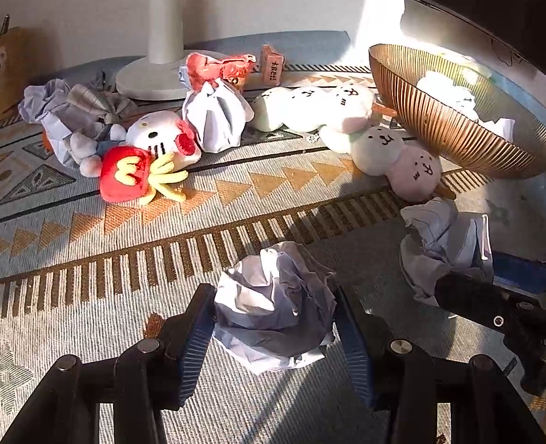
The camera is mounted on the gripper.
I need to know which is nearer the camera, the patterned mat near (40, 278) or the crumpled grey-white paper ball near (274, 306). The crumpled grey-white paper ball is nearer the lens.
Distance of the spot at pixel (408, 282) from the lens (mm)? Approximately 157 millimeters.
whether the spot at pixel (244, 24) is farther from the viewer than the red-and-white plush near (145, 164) Yes.
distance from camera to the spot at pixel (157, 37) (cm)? I'd say 29.4 centimeters.
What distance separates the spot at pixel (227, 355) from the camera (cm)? Approximately 12.7 centimeters.
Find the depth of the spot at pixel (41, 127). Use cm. Estimated at 23.9 centimeters.
